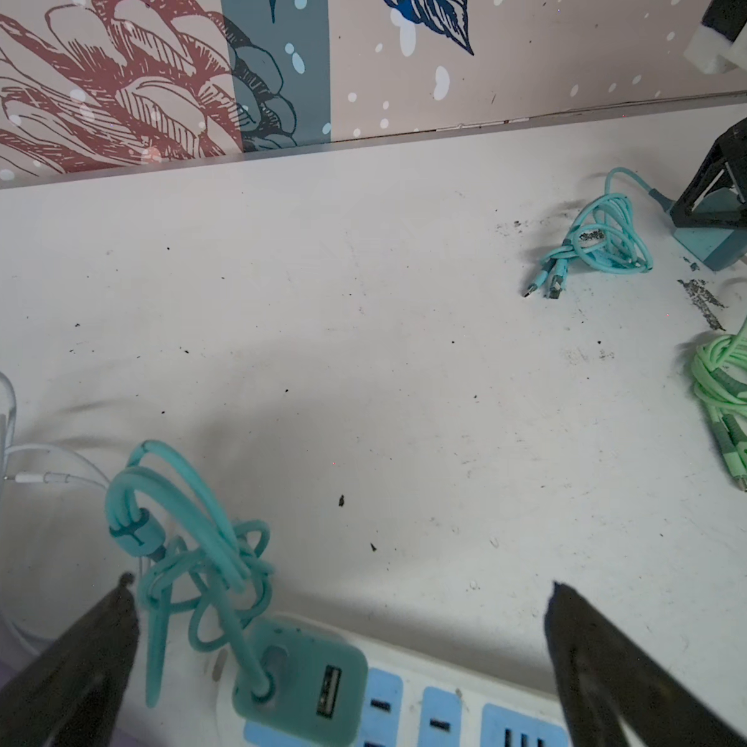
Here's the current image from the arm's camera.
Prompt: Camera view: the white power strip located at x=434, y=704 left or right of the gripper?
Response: right

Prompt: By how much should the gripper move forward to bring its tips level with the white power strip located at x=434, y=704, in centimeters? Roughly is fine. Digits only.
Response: 3

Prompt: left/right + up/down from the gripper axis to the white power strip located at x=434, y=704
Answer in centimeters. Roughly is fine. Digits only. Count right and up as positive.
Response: 4, -10

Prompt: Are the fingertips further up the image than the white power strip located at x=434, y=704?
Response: yes

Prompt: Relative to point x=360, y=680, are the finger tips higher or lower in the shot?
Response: higher

